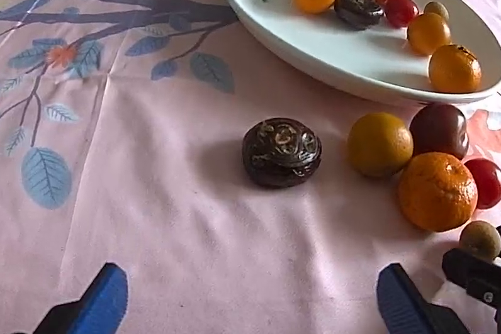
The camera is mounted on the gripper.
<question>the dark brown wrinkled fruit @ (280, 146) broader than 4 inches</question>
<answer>no</answer>
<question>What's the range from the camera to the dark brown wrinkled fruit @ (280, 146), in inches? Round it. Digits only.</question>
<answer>8</answer>
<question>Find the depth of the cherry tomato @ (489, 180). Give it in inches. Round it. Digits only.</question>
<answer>8</answer>
